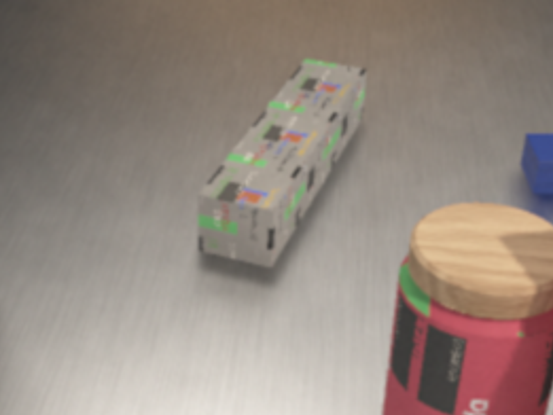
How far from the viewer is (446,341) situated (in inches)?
16.16

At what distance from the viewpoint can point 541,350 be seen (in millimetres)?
412

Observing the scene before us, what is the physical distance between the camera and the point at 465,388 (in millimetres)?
418

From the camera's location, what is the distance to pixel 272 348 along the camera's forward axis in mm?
523

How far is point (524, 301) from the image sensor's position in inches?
15.64

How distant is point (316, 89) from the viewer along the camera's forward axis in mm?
687

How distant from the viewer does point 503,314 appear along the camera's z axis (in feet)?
1.311

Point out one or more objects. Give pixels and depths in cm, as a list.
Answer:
- box [280, 164]: 60.3 cm
- jar [477, 339]: 40.4 cm
